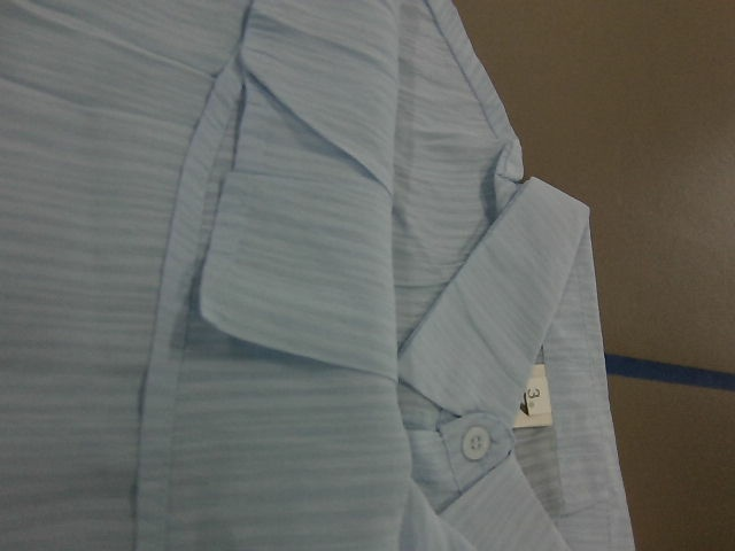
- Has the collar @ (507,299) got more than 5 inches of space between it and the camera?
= yes
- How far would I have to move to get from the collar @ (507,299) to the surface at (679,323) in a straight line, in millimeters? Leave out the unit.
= 128
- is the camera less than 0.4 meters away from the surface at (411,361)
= yes
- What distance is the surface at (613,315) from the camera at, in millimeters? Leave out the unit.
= 263
